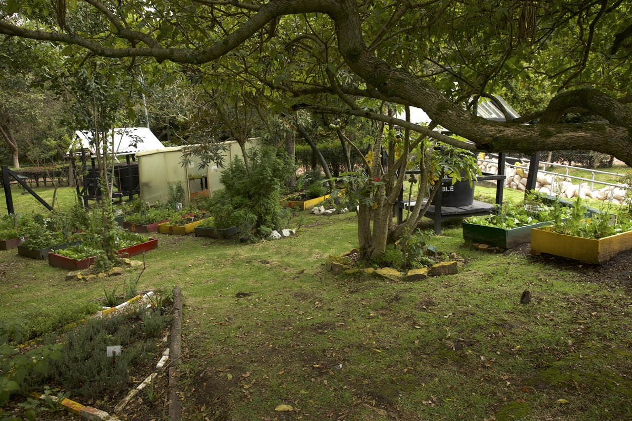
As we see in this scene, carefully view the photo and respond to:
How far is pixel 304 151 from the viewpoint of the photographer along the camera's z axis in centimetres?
1888

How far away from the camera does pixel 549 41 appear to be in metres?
5.74

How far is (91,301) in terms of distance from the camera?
5.39 metres

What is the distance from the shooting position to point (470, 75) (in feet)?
16.8

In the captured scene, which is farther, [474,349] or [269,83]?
[269,83]

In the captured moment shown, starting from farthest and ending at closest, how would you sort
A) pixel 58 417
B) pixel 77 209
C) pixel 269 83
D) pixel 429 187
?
pixel 77 209, pixel 429 187, pixel 269 83, pixel 58 417

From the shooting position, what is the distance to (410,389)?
333 centimetres

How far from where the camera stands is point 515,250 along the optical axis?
6.67m

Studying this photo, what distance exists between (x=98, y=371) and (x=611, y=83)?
645cm

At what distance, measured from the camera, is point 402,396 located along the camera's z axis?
3.25m

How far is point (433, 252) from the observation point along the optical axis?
6.72m

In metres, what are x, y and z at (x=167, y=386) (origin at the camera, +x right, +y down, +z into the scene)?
(-1.26, 1.49, 3.54)

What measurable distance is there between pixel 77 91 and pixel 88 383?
6.66 metres

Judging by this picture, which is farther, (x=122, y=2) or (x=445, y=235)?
(x=445, y=235)

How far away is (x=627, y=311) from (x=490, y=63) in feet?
9.95

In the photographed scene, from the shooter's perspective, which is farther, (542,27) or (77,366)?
(542,27)

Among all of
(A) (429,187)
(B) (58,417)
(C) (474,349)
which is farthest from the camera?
(A) (429,187)

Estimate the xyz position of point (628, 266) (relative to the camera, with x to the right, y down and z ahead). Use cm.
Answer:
(393, 70, 525)

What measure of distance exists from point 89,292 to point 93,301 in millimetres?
1033

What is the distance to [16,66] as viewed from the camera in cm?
746

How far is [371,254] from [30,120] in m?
27.3

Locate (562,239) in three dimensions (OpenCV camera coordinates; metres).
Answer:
(3.33, 0.39, 5.65)

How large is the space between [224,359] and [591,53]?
6.18m
